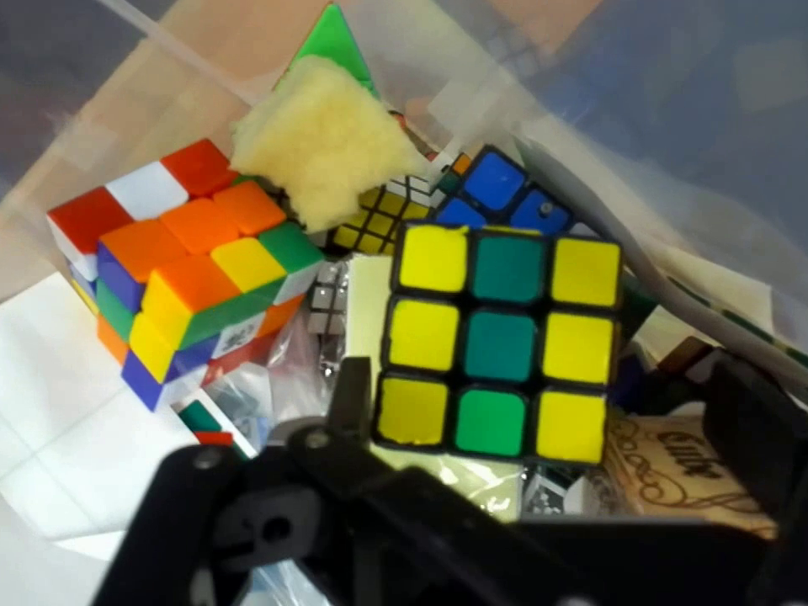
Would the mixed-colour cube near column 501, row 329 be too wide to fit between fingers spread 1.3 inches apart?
yep
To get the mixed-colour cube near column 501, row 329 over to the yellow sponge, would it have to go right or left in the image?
left
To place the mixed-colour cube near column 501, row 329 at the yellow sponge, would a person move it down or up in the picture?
up
